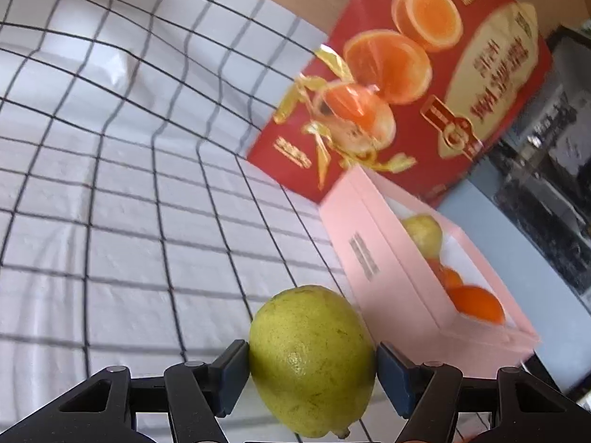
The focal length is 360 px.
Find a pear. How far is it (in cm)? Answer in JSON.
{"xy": [310, 347], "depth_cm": 11.8}
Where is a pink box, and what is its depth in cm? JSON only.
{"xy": [405, 307], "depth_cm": 24.3}
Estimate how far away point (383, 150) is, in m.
0.349
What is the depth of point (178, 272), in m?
0.193
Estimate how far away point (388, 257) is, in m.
0.269
